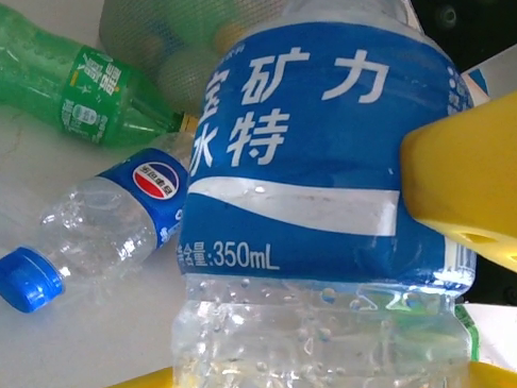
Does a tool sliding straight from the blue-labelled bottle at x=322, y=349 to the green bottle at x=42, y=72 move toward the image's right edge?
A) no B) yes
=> A) no
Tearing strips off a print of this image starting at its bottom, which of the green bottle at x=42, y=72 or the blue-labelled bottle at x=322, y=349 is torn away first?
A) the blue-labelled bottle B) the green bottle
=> A) the blue-labelled bottle
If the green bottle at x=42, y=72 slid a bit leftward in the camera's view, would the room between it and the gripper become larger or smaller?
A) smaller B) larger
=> B) larger
